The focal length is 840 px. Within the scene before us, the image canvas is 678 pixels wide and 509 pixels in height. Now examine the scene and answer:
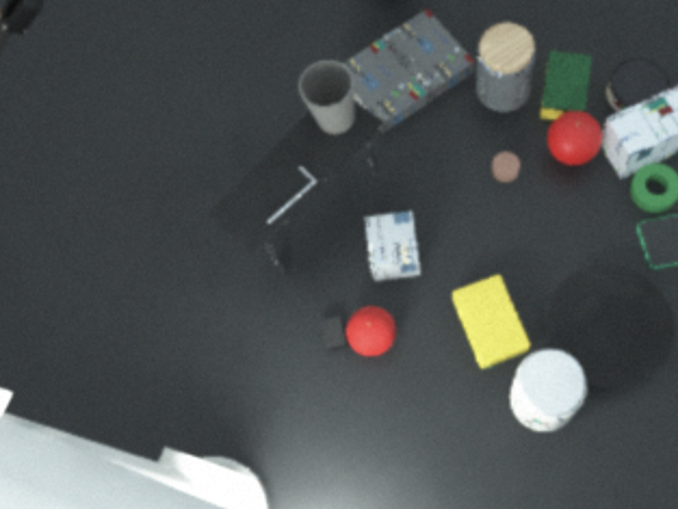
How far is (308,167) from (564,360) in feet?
1.298

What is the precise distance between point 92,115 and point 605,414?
0.863 m

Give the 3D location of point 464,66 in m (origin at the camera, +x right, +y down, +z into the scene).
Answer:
(0.186, -0.278, 1.217)

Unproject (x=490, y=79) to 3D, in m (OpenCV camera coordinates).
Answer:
(0.210, -0.243, 1.138)

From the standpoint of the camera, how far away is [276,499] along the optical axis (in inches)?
42.41

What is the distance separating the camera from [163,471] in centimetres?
89.4

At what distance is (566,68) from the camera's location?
3.889 feet

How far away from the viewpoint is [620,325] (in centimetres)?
108.2

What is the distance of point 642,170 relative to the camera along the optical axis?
44.64 inches

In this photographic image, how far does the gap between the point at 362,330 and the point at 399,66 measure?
41.2 cm

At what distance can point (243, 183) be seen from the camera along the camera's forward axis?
107.2 cm

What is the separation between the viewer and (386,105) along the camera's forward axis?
1212 mm

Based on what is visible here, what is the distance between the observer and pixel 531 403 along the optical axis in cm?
95.4
